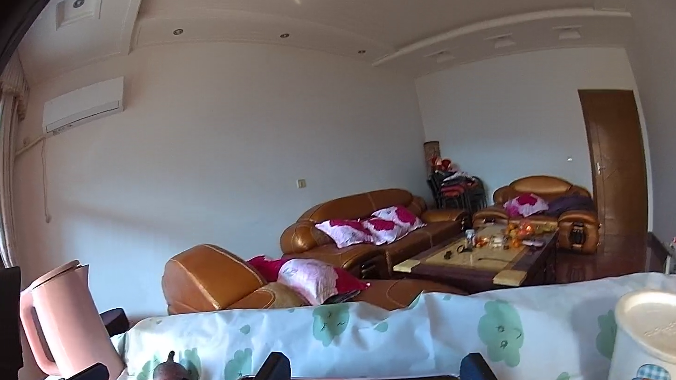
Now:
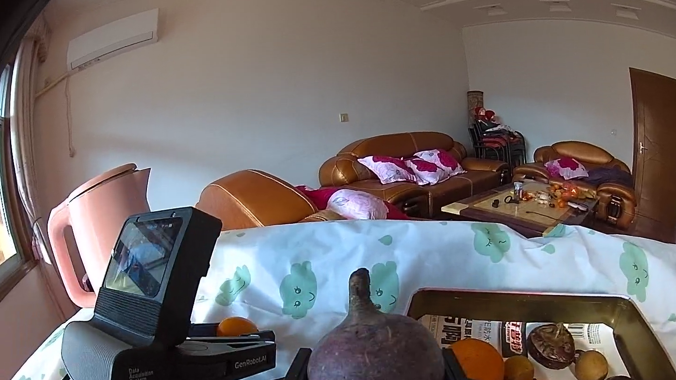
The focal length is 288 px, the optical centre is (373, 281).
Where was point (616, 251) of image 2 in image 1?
[474, 315]
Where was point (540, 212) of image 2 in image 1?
[492, 257]
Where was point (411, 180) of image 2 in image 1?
[367, 241]
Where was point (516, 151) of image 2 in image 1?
[475, 196]
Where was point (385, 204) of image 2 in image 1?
[335, 270]
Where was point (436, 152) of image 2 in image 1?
[394, 209]
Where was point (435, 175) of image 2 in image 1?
[392, 232]
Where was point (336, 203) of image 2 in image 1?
[286, 274]
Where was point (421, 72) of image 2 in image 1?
[376, 129]
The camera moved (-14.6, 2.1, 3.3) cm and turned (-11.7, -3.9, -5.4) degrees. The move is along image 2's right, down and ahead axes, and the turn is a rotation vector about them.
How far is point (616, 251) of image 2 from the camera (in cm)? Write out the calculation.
Match in image 1: (474, 315)
Lens distortion: too large to triangulate
Depth ≈ 22.4 cm
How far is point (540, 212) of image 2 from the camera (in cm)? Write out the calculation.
Match in image 1: (492, 257)
Lens distortion: too large to triangulate
Depth ≈ 145.0 cm
